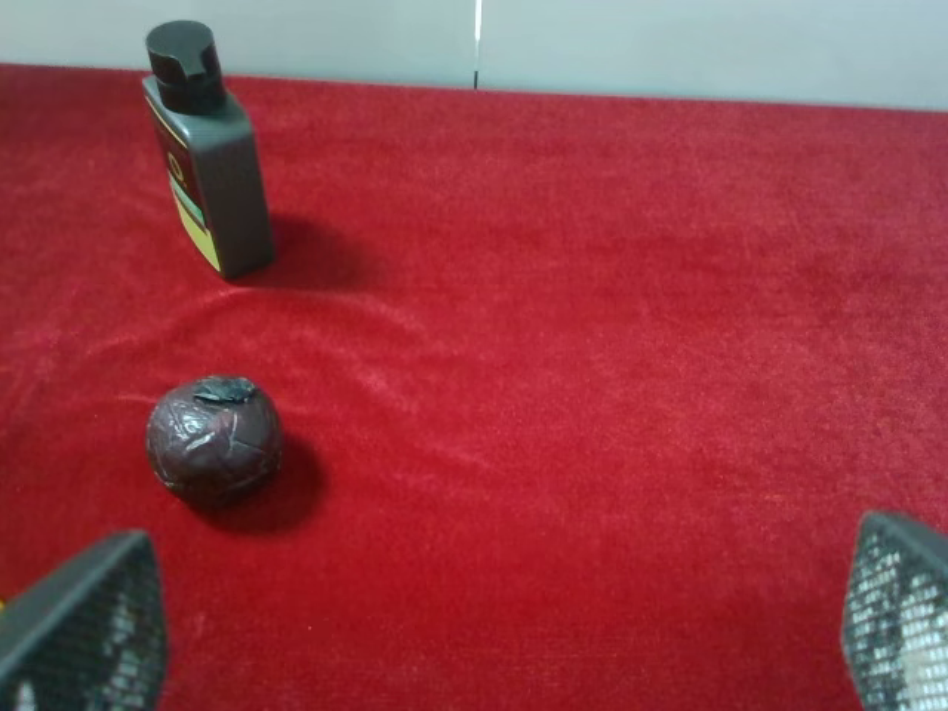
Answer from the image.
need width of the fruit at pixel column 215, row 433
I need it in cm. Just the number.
6

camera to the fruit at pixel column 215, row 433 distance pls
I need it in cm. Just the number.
38

